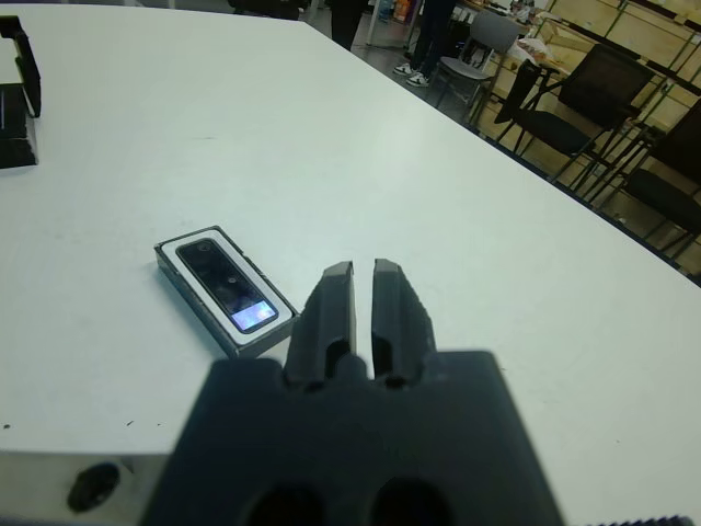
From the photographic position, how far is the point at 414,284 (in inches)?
12.37

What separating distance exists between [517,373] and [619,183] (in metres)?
2.59

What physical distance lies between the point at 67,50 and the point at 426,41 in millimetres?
3124

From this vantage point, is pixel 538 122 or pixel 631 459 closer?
pixel 631 459

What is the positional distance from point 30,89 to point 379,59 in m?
3.38

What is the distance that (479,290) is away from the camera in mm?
335

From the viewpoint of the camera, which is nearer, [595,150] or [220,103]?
[220,103]

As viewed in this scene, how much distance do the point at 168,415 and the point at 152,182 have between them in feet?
0.73

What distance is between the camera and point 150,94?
401mm

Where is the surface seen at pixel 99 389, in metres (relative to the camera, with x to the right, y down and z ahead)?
(-0.149, 0.062, 0.183)

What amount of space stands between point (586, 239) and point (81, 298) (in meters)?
0.59

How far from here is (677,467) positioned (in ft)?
0.86

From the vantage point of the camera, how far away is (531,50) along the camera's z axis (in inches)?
90.07

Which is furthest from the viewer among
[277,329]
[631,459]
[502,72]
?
[502,72]

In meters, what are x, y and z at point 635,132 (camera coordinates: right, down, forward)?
(1.810, -0.985, 2.107)

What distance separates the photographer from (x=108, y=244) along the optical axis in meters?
0.25

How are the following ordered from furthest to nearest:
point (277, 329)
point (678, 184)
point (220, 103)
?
point (678, 184)
point (220, 103)
point (277, 329)

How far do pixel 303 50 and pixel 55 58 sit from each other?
0.44 meters

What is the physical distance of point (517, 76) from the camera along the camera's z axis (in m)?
2.14

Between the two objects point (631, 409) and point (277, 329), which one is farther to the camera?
point (631, 409)

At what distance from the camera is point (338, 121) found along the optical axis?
19.86 inches

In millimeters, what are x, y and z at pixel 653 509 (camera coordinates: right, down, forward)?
(217, 169, 231)

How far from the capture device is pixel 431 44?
278.6 centimetres
